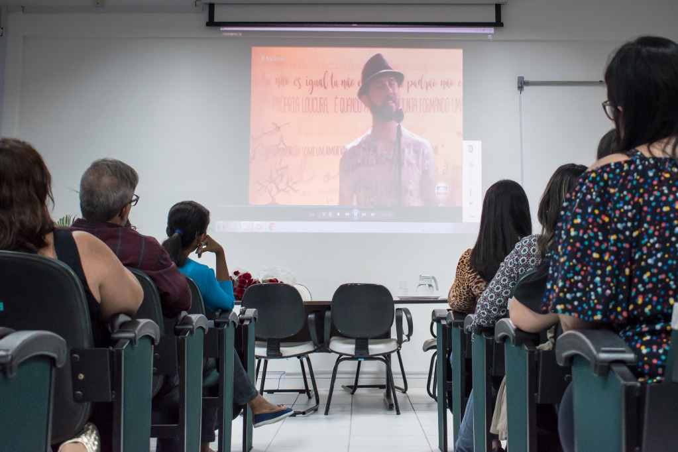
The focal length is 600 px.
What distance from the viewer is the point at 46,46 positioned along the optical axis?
5.05 m

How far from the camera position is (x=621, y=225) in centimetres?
99

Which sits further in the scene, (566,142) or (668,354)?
(566,142)

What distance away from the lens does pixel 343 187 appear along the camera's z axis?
488cm

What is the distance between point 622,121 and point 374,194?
3.78m

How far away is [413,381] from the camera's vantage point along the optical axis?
4.76 meters

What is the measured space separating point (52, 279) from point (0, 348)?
22 centimetres

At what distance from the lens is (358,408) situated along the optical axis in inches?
157

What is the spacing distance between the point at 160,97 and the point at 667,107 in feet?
14.9

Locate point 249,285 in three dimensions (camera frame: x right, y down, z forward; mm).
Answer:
(-610, 404, 4062)

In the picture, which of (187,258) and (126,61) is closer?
(187,258)

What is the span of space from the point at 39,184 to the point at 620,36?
5.00 m

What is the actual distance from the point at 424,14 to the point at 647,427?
454cm

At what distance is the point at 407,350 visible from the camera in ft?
15.8

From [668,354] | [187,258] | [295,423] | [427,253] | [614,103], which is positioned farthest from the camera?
[427,253]

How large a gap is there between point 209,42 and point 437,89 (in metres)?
1.95

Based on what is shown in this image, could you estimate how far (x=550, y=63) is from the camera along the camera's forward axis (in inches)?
195

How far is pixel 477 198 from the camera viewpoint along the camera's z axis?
4.88 m

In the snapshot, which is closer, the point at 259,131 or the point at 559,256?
the point at 559,256

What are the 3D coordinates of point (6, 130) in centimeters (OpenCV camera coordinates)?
(-278, -80, 498)

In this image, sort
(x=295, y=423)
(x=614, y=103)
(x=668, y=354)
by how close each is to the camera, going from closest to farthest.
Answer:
(x=668, y=354)
(x=614, y=103)
(x=295, y=423)

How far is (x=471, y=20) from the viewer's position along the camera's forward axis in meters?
4.94

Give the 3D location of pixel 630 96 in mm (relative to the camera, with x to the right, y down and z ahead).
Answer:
(522, -232, 1066)
